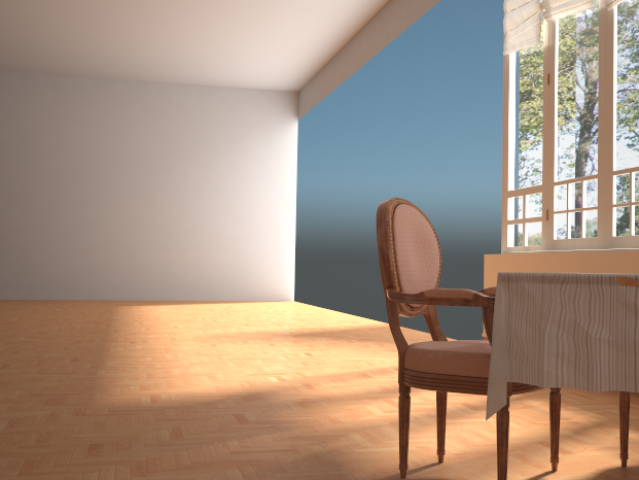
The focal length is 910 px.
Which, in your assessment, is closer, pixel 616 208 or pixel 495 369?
pixel 495 369

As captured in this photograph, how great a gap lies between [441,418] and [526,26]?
14.6 ft

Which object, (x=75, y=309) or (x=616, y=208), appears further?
(x=75, y=309)

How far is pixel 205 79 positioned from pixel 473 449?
13987 mm

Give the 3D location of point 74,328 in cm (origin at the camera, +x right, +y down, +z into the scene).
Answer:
(-252, 91, 969)

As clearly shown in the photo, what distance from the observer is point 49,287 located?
16.5 meters

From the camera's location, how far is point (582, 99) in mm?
6072

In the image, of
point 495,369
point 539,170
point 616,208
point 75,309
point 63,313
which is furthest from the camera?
point 75,309

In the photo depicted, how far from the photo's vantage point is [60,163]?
16636 mm

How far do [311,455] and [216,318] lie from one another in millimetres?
8348

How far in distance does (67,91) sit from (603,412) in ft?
46.3

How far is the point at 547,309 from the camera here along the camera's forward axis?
244cm

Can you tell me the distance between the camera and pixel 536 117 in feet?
22.3

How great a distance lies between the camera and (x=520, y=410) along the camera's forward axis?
439 cm

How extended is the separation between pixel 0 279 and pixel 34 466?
14.0 metres

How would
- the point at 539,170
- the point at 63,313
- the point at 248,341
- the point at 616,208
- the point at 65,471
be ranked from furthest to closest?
the point at 63,313, the point at 248,341, the point at 539,170, the point at 616,208, the point at 65,471

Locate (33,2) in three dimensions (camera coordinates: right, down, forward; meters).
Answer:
(-3.66, -3.05, 12.03)

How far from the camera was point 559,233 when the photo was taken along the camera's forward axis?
20.9 ft

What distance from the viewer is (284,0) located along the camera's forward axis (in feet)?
37.7

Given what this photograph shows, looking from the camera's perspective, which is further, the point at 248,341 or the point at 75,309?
the point at 75,309

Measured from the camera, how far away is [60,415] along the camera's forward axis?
4.20m

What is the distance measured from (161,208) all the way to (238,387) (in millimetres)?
12138

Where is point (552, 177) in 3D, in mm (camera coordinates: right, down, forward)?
(1682, -450, 6490)
